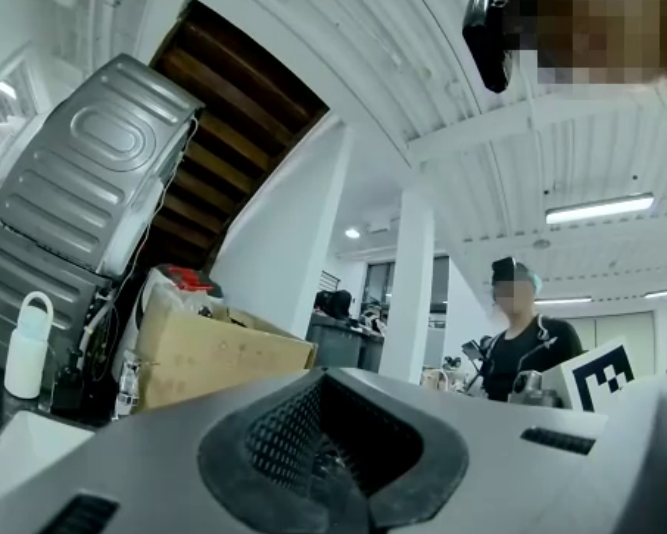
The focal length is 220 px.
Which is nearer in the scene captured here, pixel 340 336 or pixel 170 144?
pixel 170 144

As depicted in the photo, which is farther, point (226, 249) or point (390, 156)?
point (226, 249)

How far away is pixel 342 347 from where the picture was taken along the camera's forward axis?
1.422 metres

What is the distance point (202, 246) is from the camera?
7.247ft

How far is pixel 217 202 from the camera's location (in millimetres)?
1916

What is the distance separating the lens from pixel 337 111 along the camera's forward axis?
1.424 meters

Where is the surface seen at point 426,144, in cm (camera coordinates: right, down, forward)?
(82.8, -107.1, 172.4)

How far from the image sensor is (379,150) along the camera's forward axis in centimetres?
170.9

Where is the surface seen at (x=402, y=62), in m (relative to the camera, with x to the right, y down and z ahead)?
(0.509, -1.438, 1.180)

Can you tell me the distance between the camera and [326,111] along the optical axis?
152.7 centimetres

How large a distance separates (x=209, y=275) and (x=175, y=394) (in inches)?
87.87

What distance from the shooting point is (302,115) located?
154.2cm

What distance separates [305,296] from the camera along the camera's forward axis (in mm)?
1108

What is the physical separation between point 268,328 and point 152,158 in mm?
937

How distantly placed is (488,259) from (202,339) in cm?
411.8

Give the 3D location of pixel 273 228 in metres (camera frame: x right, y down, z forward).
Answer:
(-0.465, -0.297, 1.649)

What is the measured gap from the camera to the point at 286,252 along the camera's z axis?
4.447 feet

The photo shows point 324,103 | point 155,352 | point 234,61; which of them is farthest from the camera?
point 324,103

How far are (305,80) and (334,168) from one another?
67.7 centimetres

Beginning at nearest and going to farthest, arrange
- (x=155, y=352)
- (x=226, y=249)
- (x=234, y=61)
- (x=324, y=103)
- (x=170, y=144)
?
(x=155, y=352) → (x=170, y=144) → (x=234, y=61) → (x=324, y=103) → (x=226, y=249)

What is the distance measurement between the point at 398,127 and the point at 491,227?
6.614ft

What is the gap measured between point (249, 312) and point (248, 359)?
791 mm
